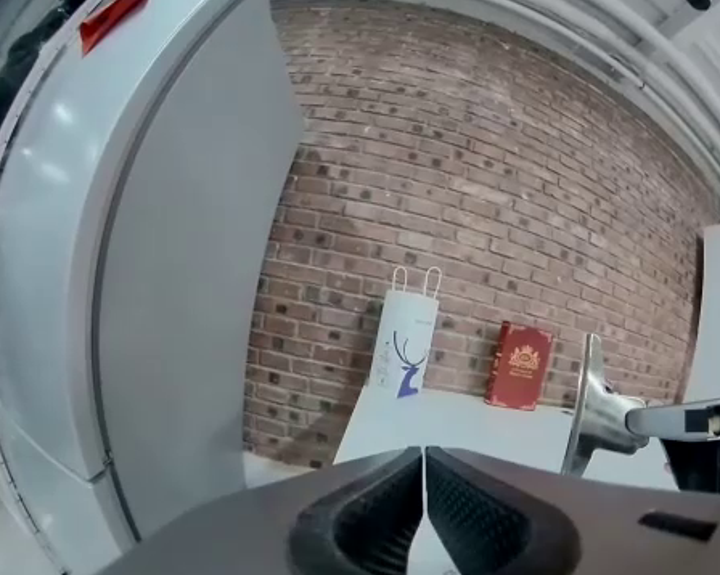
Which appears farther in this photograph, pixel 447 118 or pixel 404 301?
pixel 447 118

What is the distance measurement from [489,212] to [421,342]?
1.648 feet

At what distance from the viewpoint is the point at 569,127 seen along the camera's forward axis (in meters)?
0.736

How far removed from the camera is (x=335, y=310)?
758 millimetres

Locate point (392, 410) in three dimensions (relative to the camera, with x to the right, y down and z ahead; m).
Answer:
(0.066, 0.277, 0.500)

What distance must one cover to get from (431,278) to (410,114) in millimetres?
607

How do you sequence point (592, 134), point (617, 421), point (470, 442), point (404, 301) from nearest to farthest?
point (617, 421) → point (470, 442) → point (404, 301) → point (592, 134)

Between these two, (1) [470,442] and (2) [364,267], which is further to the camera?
(2) [364,267]

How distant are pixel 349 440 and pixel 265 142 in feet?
2.228

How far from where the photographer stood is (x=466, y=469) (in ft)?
0.218

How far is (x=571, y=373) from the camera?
64.6 centimetres

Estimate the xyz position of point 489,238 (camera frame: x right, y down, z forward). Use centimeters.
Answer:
(41.6, -17.6, 72.8)

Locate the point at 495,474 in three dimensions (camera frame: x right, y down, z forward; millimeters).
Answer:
(45, 65, 59)

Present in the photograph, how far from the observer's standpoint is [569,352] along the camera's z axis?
2.151ft

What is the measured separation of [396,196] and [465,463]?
79.2 cm

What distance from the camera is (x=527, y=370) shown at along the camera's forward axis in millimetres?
586

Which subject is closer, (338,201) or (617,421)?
(617,421)

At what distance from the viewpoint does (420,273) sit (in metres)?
0.741

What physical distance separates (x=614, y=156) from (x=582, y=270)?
2.176 ft

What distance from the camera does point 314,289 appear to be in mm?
771

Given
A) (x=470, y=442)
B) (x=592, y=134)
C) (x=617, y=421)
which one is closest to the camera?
(x=617, y=421)

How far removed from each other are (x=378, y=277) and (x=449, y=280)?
0.222m

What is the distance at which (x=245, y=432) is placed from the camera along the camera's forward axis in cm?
75.8
